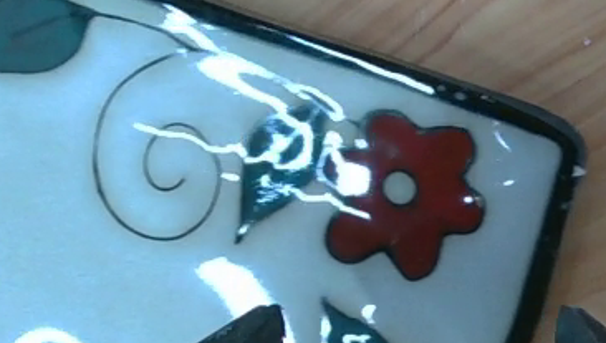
Operator: what is distance of the surface at (62, 22) to the camera
Robot: 19.4 centimetres
Operator: Need depth of the surface at (297, 214) from the camera.
Robot: 17.6 centimetres
Operator: Taking the surface at (591, 125) as the reference, how far behind it is the surface at (83, 342) in depth?
Robot: 4.4 centimetres
Operator: How far is it from the surface at (456, 244) over to the surface at (297, 214)?
Robot: 4.0 centimetres
Operator: From this vantage point, how far off is the surface at (456, 244)?
Robot: 16.2 centimetres
